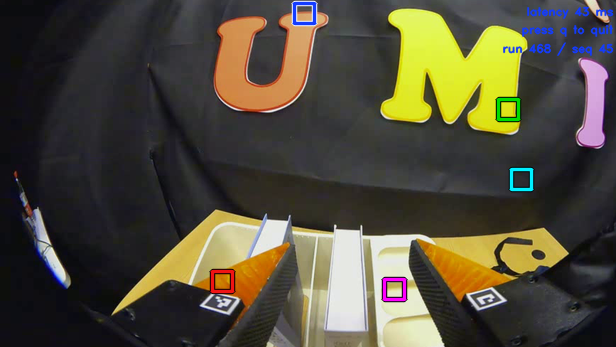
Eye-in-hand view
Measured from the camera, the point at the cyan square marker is 372 mm away.
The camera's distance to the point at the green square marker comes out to 327 mm.
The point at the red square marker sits 101 mm from the camera.
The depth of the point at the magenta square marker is 242 mm.
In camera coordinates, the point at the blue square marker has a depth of 400 mm.
